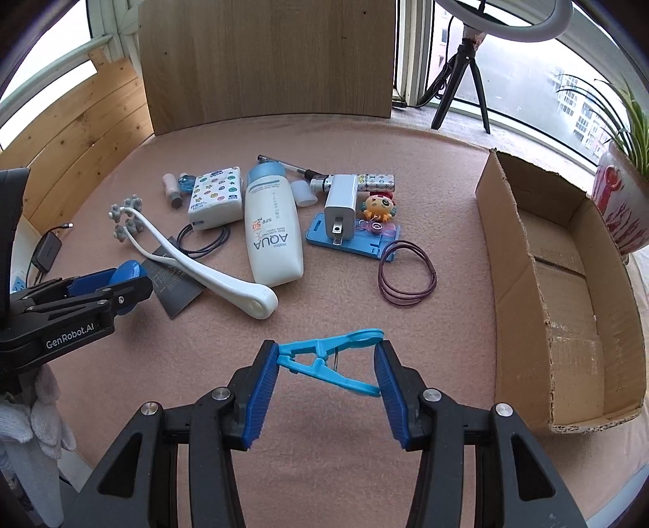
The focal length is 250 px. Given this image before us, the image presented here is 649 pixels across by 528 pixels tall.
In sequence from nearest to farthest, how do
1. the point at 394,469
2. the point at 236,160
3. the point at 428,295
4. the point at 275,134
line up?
the point at 394,469 → the point at 428,295 → the point at 236,160 → the point at 275,134

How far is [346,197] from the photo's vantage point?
0.183 m

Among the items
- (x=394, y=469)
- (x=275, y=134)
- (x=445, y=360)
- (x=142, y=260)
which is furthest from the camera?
(x=275, y=134)

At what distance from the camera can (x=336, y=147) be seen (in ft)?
0.976

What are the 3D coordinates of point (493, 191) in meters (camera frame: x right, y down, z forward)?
(0.155, -0.083, 0.182)

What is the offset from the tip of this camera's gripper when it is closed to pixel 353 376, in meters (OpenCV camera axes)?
(0.017, 0.024, 0.024)

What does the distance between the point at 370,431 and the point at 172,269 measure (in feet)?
0.704

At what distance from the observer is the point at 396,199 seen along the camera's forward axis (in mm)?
238

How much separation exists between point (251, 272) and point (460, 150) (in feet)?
1.111

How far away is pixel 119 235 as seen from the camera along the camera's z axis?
214mm

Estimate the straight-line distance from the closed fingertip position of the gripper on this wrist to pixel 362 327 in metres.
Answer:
0.048

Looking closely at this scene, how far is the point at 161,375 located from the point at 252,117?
0.454m

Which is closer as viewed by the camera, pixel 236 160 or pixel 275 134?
pixel 236 160

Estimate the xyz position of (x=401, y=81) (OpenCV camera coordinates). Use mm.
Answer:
(157, -413, 375)

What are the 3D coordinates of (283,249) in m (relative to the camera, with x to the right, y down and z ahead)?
(-0.031, -0.024, 0.181)

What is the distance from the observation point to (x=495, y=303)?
0.166 metres

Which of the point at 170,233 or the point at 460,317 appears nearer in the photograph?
the point at 460,317

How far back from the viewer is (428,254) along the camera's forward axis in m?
0.200

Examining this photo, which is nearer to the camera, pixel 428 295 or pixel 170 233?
pixel 428 295

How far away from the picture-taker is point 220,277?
0.175 m

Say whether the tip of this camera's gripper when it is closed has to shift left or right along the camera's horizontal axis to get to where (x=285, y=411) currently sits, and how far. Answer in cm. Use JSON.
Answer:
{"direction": "left", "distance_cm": 2.6}

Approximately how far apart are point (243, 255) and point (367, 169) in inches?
6.72

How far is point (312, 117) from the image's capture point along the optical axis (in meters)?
0.364

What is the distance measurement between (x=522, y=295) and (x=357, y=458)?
146mm

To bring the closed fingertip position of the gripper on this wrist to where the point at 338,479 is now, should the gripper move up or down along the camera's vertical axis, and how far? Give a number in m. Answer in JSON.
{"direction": "down", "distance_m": 0.083}

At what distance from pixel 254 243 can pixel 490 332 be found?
7.76 inches

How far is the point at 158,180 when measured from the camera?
0.302 metres
